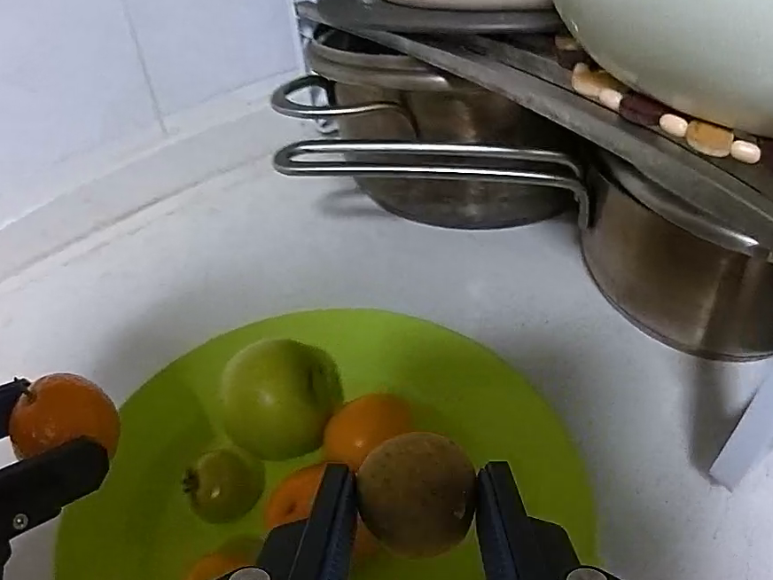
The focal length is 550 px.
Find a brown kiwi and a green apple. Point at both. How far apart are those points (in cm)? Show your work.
Brown kiwi: pixel (419, 479), depth ≈ 11.2 cm
Green apple: pixel (282, 391), depth ≈ 20.5 cm
Difference in the image plane ≈ 5.3 cm
Depth difference = 20.5 - 11.2 = 9.3 cm
Distance = √(difference in the image plane² + depth difference²) = √(5.3² + 9.3²) = 10.7 cm
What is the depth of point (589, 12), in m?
0.15
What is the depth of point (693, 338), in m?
0.25
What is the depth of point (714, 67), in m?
0.13
